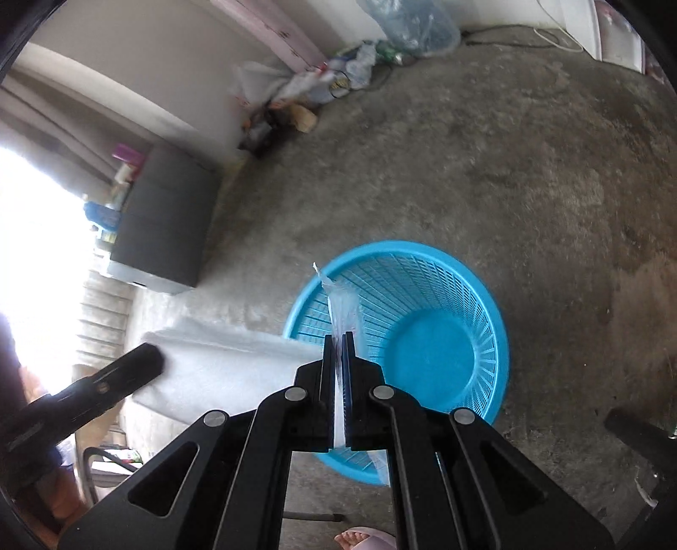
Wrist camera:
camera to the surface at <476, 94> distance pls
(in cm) 46.8cm, roughly.
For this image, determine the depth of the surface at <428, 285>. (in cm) The surface at <428, 285> sits about 30.8cm away.
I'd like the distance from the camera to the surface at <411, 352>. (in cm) Looks like 41.4cm.
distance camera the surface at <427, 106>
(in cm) Around 54.5cm.
